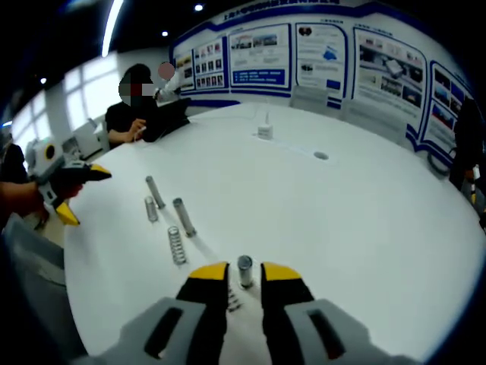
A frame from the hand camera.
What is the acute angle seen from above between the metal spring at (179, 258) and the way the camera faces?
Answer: 24°
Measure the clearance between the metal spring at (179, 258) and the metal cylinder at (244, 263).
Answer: 7.0 cm
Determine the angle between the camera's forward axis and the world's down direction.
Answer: 54°
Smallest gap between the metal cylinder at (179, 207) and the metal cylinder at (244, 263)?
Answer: 8.7 cm
